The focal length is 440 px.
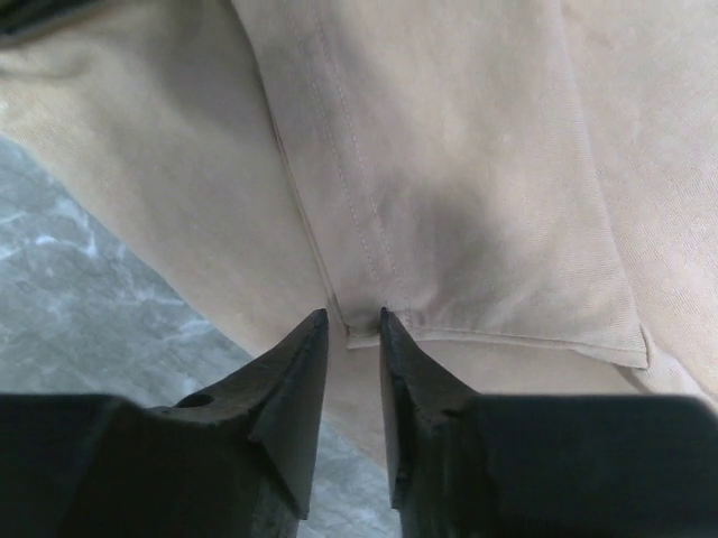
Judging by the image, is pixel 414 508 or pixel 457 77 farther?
pixel 457 77

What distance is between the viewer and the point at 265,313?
0.542 ft

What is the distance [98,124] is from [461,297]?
143 millimetres

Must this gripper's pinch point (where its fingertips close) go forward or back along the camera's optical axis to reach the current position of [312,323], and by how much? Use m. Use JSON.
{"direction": "back", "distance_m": 0.019}

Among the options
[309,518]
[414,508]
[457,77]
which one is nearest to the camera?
[414,508]

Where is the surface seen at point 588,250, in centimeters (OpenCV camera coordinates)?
(7.3, -0.5, 14.4)

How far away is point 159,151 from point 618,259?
0.535 ft

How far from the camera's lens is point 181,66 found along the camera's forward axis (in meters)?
0.150

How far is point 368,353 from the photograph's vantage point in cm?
16.5

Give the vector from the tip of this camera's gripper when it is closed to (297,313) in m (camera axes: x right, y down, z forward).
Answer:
(-0.021, -0.001, 0.015)

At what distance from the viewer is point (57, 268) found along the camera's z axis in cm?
16.9

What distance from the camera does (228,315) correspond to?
0.546 feet

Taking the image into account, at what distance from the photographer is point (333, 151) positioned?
0.147 m

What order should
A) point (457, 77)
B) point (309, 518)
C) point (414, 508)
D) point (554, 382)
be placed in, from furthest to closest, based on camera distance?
point (309, 518)
point (554, 382)
point (457, 77)
point (414, 508)

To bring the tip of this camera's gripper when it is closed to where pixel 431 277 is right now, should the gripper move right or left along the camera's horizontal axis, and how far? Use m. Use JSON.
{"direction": "right", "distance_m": 0.027}

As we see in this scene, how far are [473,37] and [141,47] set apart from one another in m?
0.112

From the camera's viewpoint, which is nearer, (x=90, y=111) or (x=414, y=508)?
(x=414, y=508)

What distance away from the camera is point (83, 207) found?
16.3 centimetres

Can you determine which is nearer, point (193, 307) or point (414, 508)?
point (414, 508)

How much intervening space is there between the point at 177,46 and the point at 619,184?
156mm

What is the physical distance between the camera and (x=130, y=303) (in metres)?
0.169

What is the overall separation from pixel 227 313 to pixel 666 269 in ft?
0.516

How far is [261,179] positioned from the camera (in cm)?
15.6

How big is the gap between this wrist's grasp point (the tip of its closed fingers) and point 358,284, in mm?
14

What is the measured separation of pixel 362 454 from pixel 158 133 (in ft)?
0.468

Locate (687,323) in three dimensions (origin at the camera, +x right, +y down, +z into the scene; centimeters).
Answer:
(11.2, 2.0, 15.3)

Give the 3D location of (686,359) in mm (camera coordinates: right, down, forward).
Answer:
(113, 33, 155)
